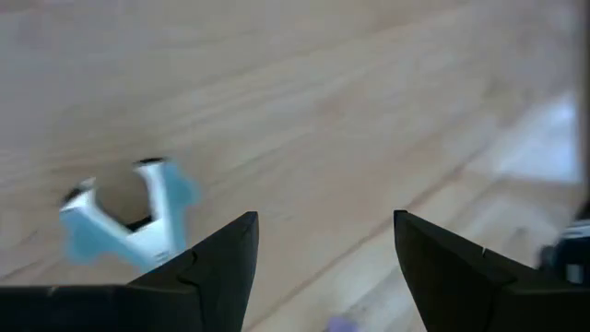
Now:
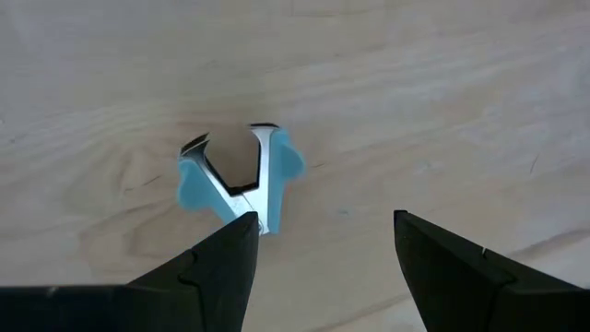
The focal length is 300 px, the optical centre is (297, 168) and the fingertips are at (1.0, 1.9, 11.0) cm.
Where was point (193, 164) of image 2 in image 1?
[81, 213]
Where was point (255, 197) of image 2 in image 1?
[159, 226]
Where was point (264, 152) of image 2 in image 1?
[157, 186]
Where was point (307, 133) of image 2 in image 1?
[196, 157]
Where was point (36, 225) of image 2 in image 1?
out of view
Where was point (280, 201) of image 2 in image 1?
[182, 224]
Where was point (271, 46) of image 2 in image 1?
[142, 82]
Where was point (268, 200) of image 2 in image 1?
[172, 226]
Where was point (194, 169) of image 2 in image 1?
[84, 217]
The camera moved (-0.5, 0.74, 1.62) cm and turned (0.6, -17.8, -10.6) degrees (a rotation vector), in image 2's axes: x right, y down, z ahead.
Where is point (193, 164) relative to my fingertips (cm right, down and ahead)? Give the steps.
Match in image 1: (81, 213)
Lens distortion: small
Corrected for the turn = (81, 213) rotated by (-0.6, 17.8, 10.6) degrees = (195, 183)
Shift in y = 183 - 164 = 19 px
Pixels from centre = 183 - 168 = 15 px
Depth = (focal length * move down - pixels from centre * move ahead) / shift = (300 * 0.74 - 15 * 1.62) / 19 = (222 - 24.3) / 19 = 197.7 / 19 = 10.4 cm
Right of the camera = (x - centre x) * depth / focal length = (193 - 297) * 10.4 / 300 = -3.6 cm
Down from the camera = (y - centre y) * depth / focal length = (164 - 168) * 10.4 / 300 = -0.1 cm
From the fingertips = (right, down, depth) - fingertips = (-3.6, -0.1, 10.4) - (1.0, 1.9, 11.0) = (-4.6, -2.0, -0.6) cm
Is that point where the fingertips would close? no
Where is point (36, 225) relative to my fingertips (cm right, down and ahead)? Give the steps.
Match in image 1: out of view, so can't triangulate
Estimated depth ~ 12.6 cm
Right of the camera = (x - centre x) * depth / focal length = (36 - 297) * 12.6 / 300 = -11.0 cm
Down from the camera = (y - centre y) * depth / focal length = (225 - 168) * 12.6 / 300 = 2.4 cm
From the fingertips = (right, down, depth) - fingertips = (-11.0, 2.4, 12.6) - (1.0, 1.9, 11.0) = (-12.0, 0.5, 1.6) cm
Is that point where the fingertips would close? no
